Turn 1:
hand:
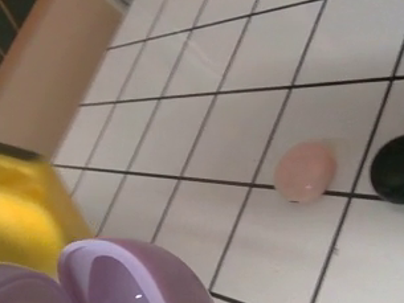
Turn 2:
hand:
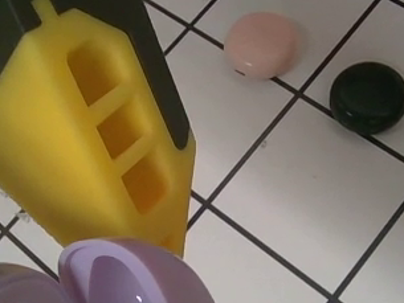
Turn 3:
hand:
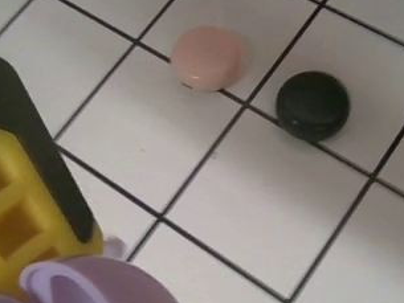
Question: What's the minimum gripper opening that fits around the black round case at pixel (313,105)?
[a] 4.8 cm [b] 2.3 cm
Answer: a

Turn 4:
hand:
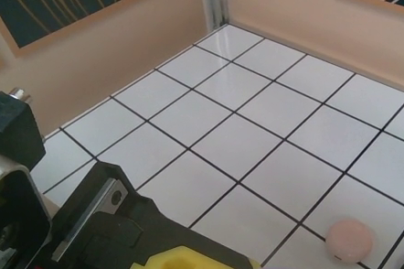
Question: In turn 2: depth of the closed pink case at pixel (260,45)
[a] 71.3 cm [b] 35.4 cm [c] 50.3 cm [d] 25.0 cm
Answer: b

